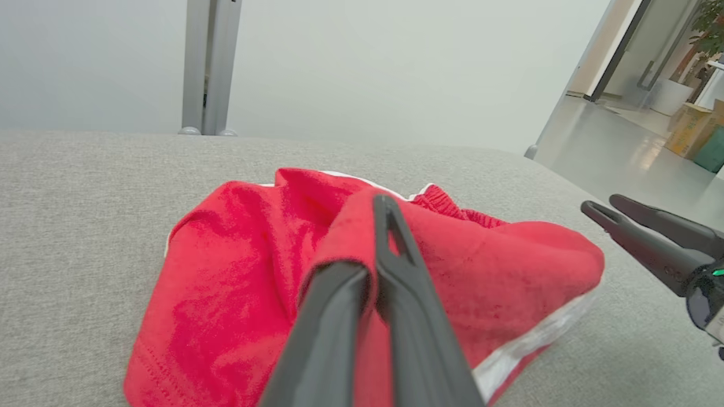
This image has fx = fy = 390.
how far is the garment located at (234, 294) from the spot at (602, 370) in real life 265 mm
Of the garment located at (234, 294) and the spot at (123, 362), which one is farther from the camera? the garment located at (234, 294)
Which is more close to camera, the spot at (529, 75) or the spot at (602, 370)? the spot at (602, 370)
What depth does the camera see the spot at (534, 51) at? 990 mm
